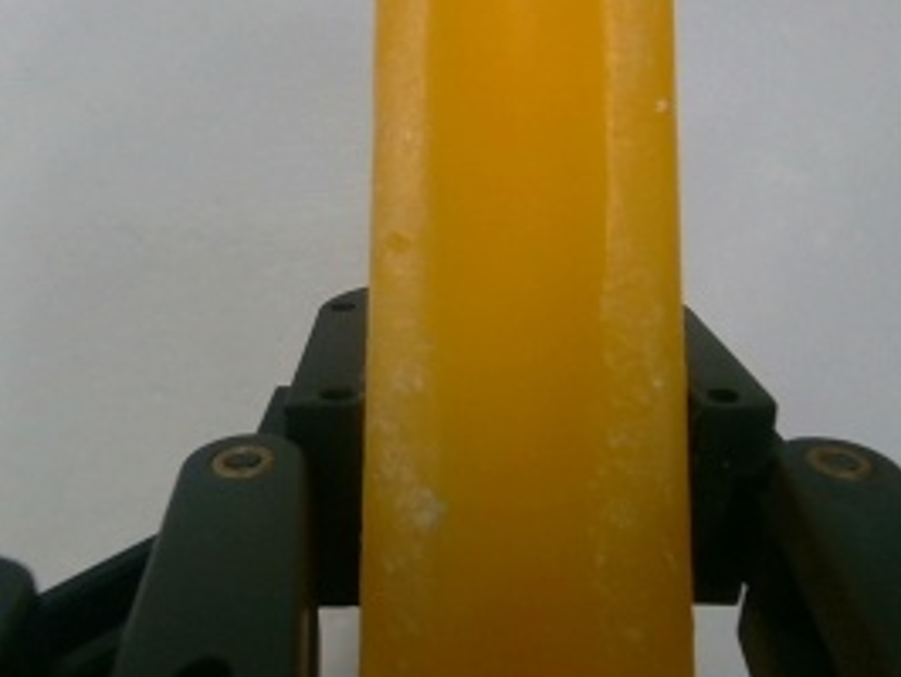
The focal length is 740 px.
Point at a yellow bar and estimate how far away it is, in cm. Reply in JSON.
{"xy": [526, 627], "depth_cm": 7.0}
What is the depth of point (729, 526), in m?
0.08
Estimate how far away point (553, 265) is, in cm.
7.4
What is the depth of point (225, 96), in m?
0.18
